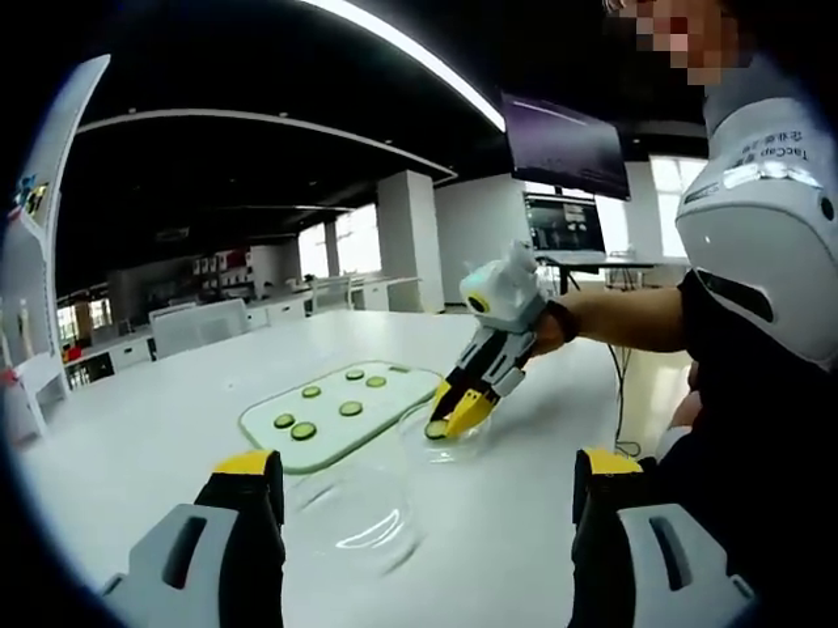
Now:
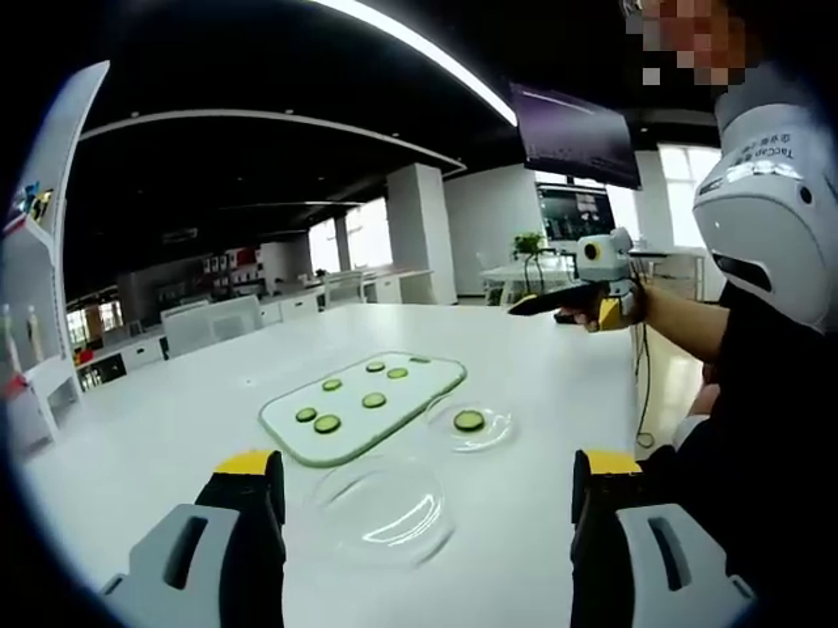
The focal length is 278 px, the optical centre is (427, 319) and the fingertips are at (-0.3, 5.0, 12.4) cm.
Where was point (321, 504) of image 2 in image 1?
[294, 510]
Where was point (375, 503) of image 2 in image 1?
[345, 511]
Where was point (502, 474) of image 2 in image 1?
[473, 485]
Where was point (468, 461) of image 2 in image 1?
[439, 471]
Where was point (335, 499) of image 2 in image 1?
[306, 506]
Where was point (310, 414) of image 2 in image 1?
[288, 420]
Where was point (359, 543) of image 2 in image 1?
[332, 550]
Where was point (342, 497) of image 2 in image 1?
[312, 505]
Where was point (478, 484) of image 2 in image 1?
[448, 495]
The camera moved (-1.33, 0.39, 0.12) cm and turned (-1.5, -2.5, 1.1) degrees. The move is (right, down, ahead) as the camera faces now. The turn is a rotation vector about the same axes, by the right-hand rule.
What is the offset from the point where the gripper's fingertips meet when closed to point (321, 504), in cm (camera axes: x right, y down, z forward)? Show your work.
Match in image 1: (294, 510)
Lens distortion: too large to triangulate
Depth by eye ~ 18.4 cm
Right of the camera ~ -9.0 cm
Down from the camera ~ 15.7 cm
From the fingertips = (right, down, depth) - fingertips = (-9.0, 15.7, 18.4) - (-0.3, 5.0, 12.4) = (-8.7, 10.7, 6.0) cm
Between the fingers? no
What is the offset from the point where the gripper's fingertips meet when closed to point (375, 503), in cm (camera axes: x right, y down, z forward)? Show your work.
Match in image 1: (345, 511)
Lens distortion: too large to triangulate
Depth by eye ~ 18.7 cm
Right of the camera ~ -4.2 cm
Down from the camera ~ 15.0 cm
From the fingertips = (right, down, depth) - fingertips = (-4.2, 15.0, 18.7) - (-0.3, 5.0, 12.4) = (-3.9, 10.0, 6.3) cm
Between the fingers? no
